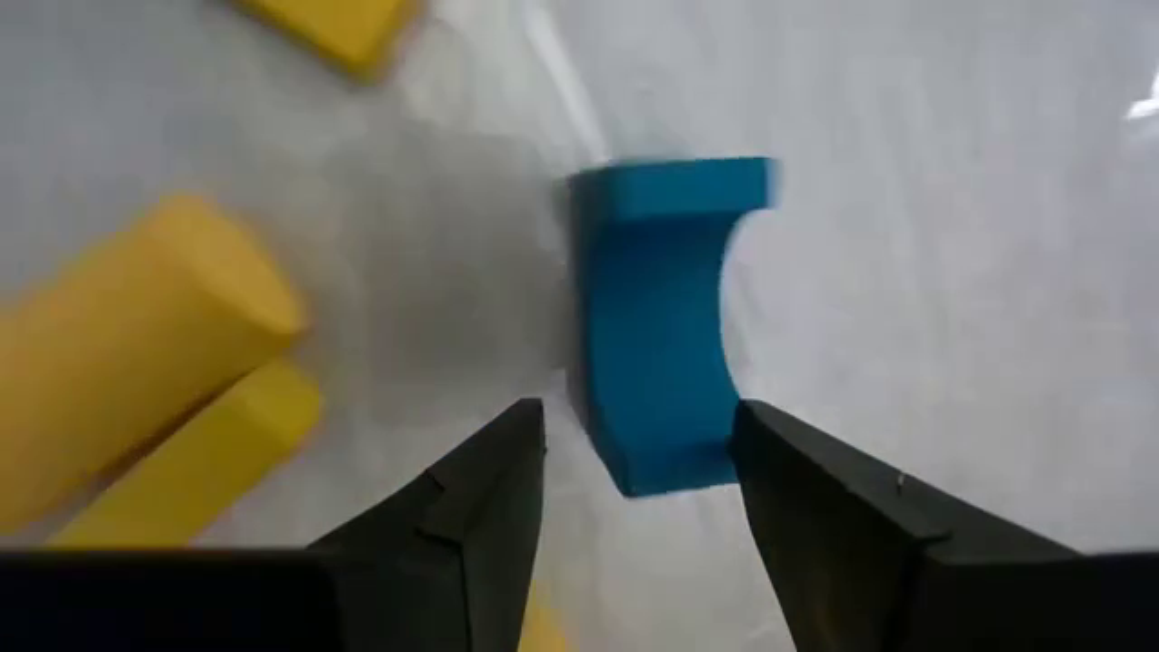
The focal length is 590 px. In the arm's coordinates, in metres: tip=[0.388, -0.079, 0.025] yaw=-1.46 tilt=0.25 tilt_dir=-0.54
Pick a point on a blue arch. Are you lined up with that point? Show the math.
Blue arch: pixel (661, 319)
Going straight down, the gripper lands at: (625, 413)
Error right in the image ~ 0.009 m
Error up in the image ~ 0.018 m
Image right, in the arm's axes = (cos(yaw), sin(yaw)) = (cos(-1.46), sin(-1.46)) = (0.111, -0.994)
Image up, in the arm's axes = (-sin(yaw), cos(yaw)) = (0.994, 0.111)
Move = error right * image right + error up * image up = 0.009 * (0.111, -0.994) + 0.018 * (0.994, 0.111) = (0.019, -0.007) m
New position = tip + move = (0.388, -0.079) + (0.019, -0.007) = (0.407, -0.086) m
Length of the move = sqrt(0.019**2 + (-0.007)**2) = 0.02025 m
Lined up (within 0.02 m)? 0.02025 >= 0.02, so no
